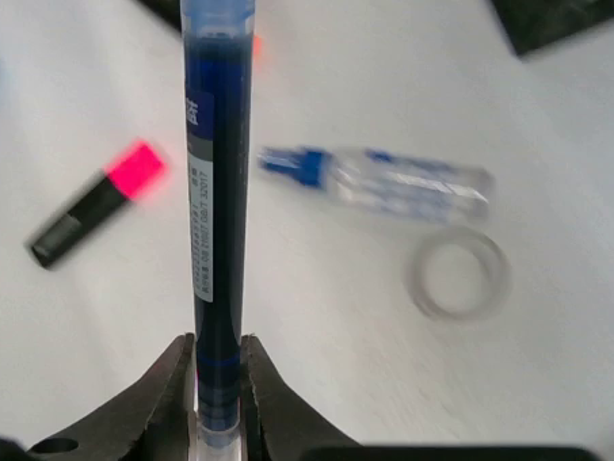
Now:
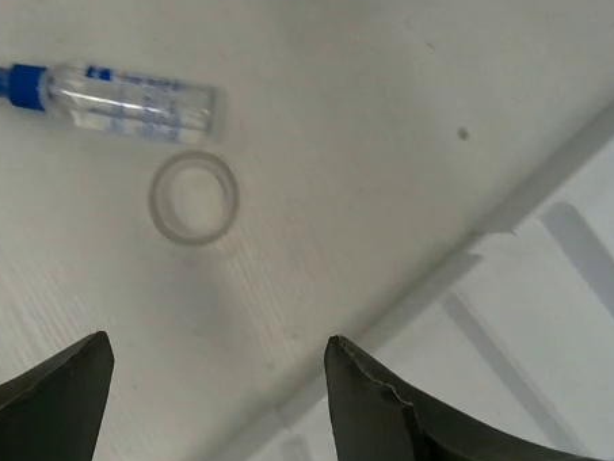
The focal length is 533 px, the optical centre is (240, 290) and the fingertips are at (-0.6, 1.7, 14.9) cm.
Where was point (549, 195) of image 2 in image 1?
out of view
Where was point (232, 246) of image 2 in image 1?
[493, 328]
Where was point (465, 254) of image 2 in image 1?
out of view
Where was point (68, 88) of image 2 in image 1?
[348, 172]
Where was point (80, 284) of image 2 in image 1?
[335, 347]
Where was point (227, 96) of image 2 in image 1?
[491, 182]
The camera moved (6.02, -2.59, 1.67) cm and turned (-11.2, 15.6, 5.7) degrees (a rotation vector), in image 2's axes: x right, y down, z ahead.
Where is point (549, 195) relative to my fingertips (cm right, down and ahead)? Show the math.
In image 1: out of view, so can't triangulate
Depth ≈ 27.7 cm
Right of the camera ≈ 16.3 cm
Down from the camera ≈ -5.0 cm
From the fingertips = (right, down, depth) − fingertips = (16.3, -5.0, 27.7) − (-0.6, 1.7, 14.9) = (16.9, -6.7, 12.8) cm
Between the fingers? no
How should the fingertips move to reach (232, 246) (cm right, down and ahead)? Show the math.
In image 1: (493, 328)
Lens distortion: small
With the camera's turn undone = (493, 328) rotated by (11.2, -15.6, -5.7) degrees = (331, 208)
Parallax in x = 331 − 232 = 99 px
Pixels from centre = 331 − 240 = 91 px
Depth = (focal length × move right − pixels from centre × move ahead) / parallax = (533 × 6.02 − 91 × 1.67) / 99 = (3208.66 − 151.97) / 99 = 3056.69 / 99 = 30.9 cm
Right of the camera = (x − centre x) × depth / focal length = (232 − 240) × 30.9 / 533 = -0.5 cm
Down from the camera = (y − centre y) × depth / focal length = (246 − 290) × 30.9 / 533 = -2.6 cm
From the fingertips = (right, down, depth) − fingertips = (-0.5, -2.6, 30.9) − (-0.6, 1.7, 14.9) = (0.1, -4.3, 16.0) cm
Between the fingers? no
